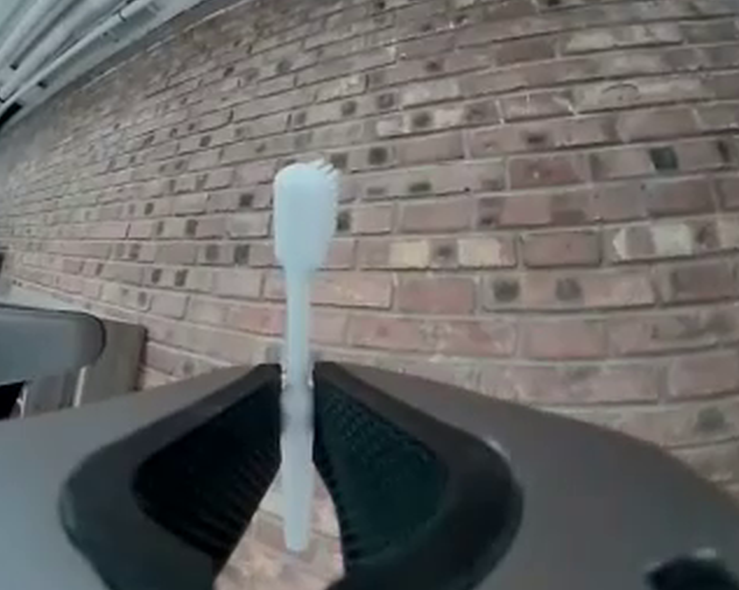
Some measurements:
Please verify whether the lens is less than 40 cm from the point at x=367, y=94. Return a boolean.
false

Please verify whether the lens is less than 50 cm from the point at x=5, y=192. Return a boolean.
false

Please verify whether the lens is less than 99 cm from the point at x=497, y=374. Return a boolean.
true

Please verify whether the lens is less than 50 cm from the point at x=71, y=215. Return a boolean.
false

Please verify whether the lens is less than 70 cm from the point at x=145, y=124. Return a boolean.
false

